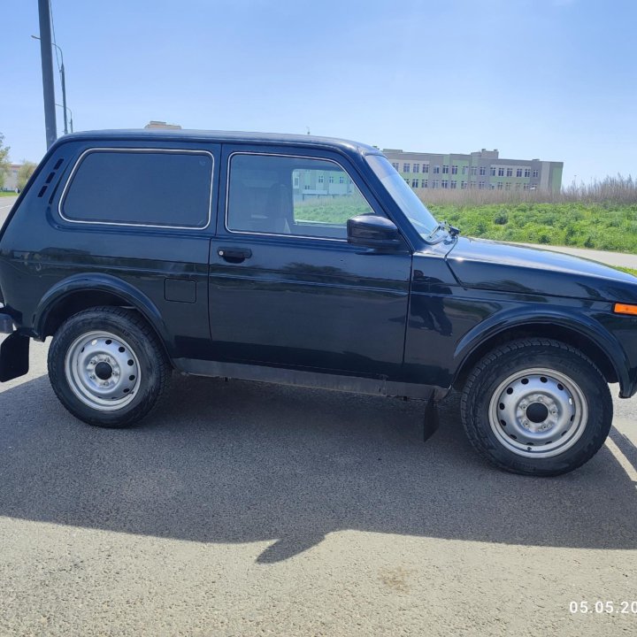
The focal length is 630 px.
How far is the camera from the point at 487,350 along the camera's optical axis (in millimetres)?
4008

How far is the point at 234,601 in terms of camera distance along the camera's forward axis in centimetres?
262

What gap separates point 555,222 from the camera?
24328mm

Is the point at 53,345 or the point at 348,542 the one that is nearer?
the point at 348,542

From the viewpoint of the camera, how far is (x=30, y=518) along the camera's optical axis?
3.25m

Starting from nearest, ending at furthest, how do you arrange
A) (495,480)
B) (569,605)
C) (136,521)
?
1. (569,605)
2. (136,521)
3. (495,480)

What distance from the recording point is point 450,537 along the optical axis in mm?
3188

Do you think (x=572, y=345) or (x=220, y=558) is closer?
(x=220, y=558)

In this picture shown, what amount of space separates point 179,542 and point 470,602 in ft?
4.53

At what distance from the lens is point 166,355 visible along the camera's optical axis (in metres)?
4.40

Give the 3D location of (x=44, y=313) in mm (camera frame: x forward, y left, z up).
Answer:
(4387, 1913, 34)

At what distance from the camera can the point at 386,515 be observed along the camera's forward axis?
11.1 feet

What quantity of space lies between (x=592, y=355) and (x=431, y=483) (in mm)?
1289

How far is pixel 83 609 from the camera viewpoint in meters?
2.55

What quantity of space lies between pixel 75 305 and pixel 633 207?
87.9ft

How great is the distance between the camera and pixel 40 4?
33.1ft

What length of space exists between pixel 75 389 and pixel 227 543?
1954mm

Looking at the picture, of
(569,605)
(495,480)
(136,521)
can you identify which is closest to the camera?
(569,605)

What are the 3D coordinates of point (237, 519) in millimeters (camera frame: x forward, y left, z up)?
(3275, 422, -1050)

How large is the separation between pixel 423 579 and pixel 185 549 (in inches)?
44.1

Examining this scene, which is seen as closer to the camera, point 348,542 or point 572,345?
point 348,542

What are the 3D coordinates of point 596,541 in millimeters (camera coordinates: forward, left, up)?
(3191, -1414, -1135)

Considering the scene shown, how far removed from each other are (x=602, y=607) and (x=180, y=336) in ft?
9.44
